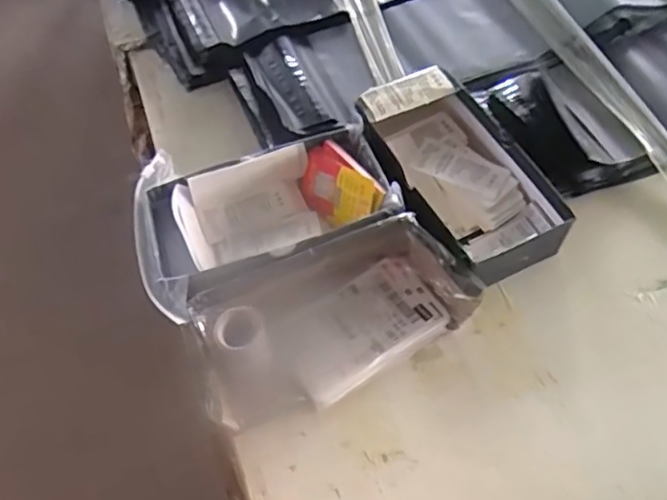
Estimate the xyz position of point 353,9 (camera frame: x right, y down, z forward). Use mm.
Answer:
(25, -295, 746)

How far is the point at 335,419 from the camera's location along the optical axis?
501 millimetres

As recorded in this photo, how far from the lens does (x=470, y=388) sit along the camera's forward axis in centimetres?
51.0

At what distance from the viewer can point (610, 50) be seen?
0.677 meters

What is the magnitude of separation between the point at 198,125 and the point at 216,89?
0.184 feet

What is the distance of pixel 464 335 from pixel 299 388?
150 millimetres

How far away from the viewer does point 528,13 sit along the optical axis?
71.5cm

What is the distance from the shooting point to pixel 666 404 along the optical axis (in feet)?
1.611

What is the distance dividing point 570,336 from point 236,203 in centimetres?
33.3

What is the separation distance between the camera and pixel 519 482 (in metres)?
0.468

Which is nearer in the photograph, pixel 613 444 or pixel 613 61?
pixel 613 444

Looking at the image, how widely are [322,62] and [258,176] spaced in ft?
0.635

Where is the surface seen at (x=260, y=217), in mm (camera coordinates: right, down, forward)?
(-71, -31, 587)

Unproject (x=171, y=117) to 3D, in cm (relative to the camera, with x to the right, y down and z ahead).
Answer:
(-19.1, -15.7, 71.9)

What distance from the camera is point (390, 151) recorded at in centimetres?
59.7

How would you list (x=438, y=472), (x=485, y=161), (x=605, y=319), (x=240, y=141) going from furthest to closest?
(x=240, y=141), (x=485, y=161), (x=605, y=319), (x=438, y=472)

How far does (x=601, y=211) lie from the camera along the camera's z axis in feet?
1.922

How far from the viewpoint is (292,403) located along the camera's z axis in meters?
0.509

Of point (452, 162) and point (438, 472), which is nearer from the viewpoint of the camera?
point (438, 472)

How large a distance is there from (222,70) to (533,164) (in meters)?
0.379

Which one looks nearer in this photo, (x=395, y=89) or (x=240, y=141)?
(x=395, y=89)

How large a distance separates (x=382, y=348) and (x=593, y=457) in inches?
7.28

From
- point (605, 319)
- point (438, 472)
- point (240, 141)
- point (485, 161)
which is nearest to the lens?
point (438, 472)
